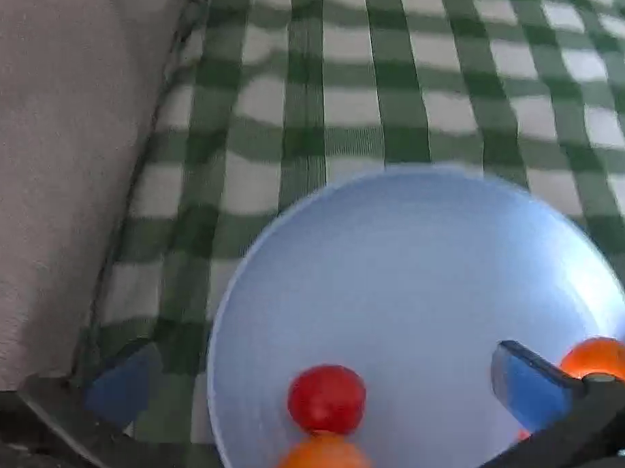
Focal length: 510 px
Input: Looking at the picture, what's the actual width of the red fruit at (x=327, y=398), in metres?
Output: 0.030 m
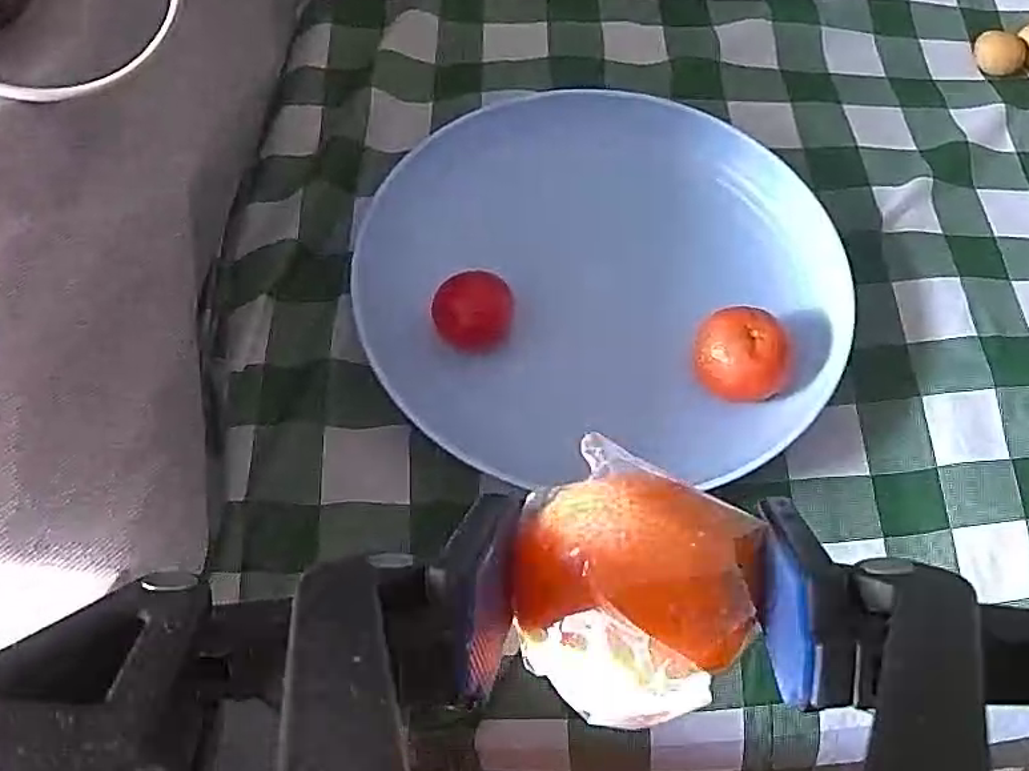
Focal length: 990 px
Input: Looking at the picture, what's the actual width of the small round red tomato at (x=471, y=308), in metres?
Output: 0.031 m
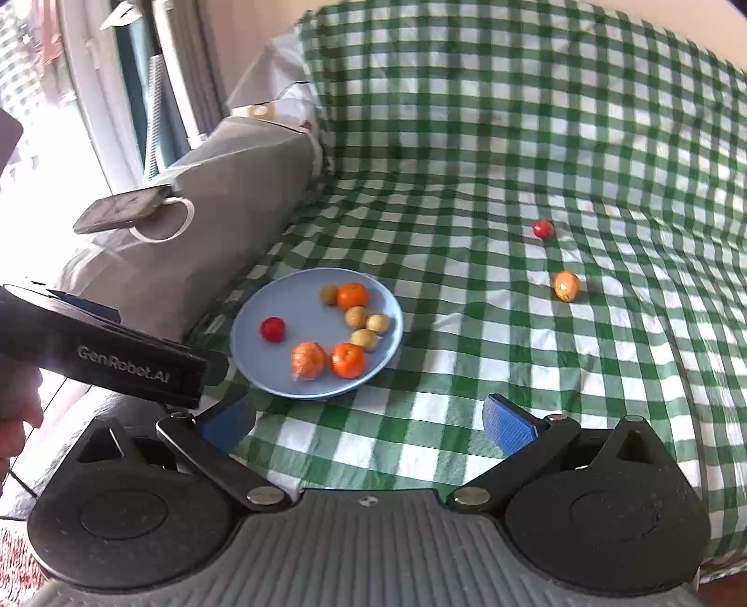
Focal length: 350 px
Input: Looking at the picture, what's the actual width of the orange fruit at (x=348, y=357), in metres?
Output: 0.035 m
